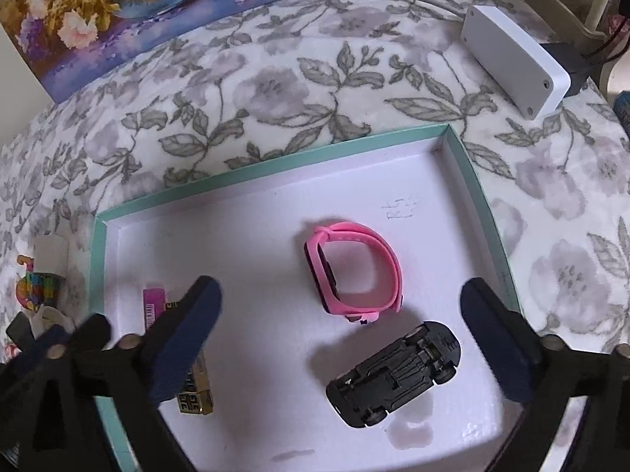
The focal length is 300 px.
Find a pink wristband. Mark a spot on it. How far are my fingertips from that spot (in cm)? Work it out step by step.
Where the fingertips would meet: pixel (340, 274), depth ≈ 12.9 cm
Pink wristband: pixel (344, 230), depth ≈ 17.8 cm
Forward = object depth - fingertip depth = 17.8 - 12.9 = 4.9 cm
Right of the fingertips ≈ 0.3 cm
Down from the fingertips ≈ -1.4 cm
Total distance = √(forward² + right² + down²) = √(4.9² + 0.3² + (-1.4)²) = 5.1 cm
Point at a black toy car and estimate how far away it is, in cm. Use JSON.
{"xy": [401, 371], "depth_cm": 13.2}
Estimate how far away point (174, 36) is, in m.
0.330
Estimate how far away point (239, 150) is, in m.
0.233
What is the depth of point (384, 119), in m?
0.228
